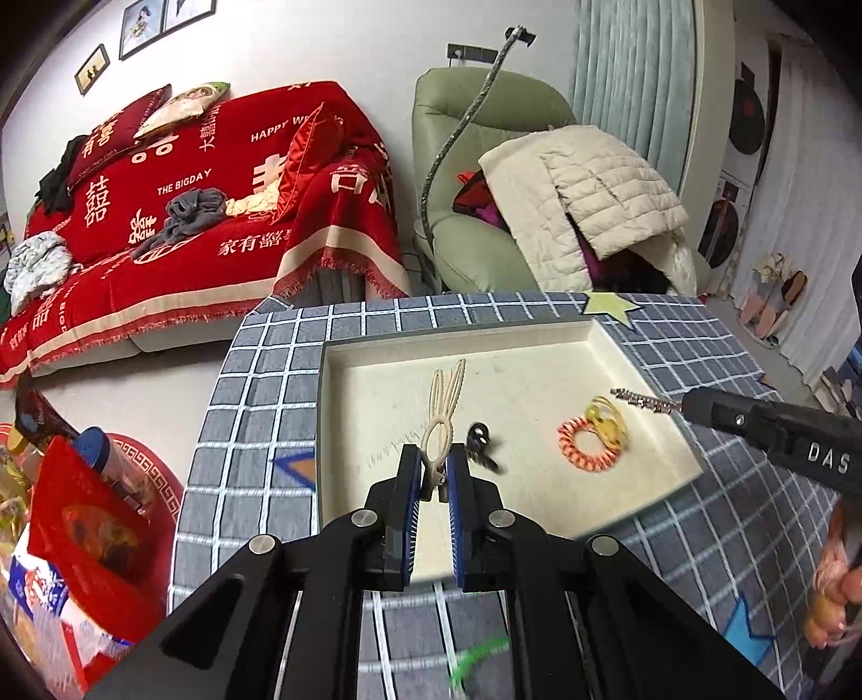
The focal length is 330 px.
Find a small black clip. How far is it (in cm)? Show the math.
Location: (481, 442)
Endpoints: (472, 423), (486, 468)
Span in the image = √((486 - 472)² + (468 - 423)²) = 47 px
Physical span ≈ 3.5 cm
Distance = focal length · physical span / span in the image = 330 · 3.5 / 47 = 24.6 cm
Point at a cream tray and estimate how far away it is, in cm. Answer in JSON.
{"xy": [604, 334], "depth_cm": 32.9}
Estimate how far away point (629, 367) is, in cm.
29.4
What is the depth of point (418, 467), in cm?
10.7
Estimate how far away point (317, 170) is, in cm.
82.5
